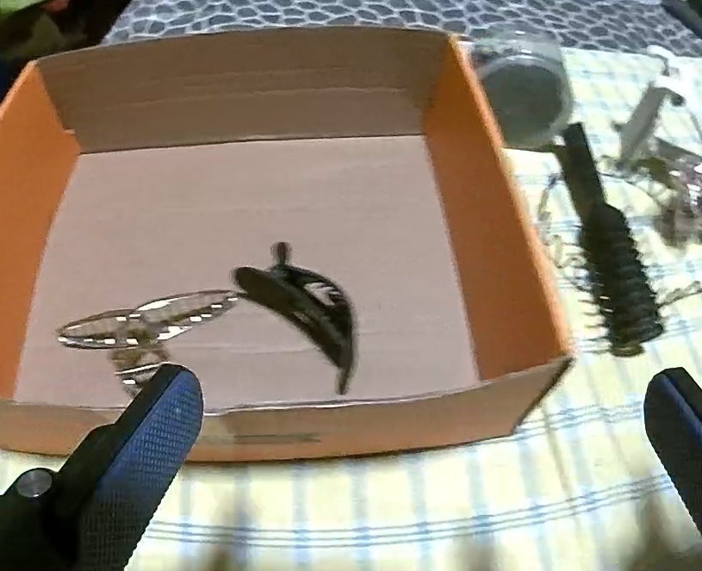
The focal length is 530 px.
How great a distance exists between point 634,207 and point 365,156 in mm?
208

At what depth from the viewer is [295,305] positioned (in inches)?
11.51

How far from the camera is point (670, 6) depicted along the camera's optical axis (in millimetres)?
564

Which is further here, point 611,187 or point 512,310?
point 611,187

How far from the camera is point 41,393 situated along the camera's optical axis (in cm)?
26.9

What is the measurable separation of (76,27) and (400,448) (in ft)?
4.42

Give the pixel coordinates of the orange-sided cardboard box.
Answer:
[220,214]

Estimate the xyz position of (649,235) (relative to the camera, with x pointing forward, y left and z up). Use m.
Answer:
(0.342, -0.216, 0.032)

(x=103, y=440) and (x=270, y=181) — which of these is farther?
(x=270, y=181)

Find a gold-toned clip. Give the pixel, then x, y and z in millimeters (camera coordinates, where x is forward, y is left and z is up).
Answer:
[152, 322], at (297, 117, -24)

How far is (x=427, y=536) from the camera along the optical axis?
235mm

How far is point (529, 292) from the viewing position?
21.8cm

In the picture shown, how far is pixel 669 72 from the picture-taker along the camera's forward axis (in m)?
0.32

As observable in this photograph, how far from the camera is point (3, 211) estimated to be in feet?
0.90

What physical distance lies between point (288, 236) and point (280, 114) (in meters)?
0.10

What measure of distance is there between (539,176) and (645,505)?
248 millimetres

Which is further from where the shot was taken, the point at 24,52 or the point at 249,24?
the point at 24,52

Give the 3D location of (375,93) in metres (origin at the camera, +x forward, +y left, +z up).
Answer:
(0.357, -0.015, 0.135)

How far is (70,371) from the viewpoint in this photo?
0.913 feet
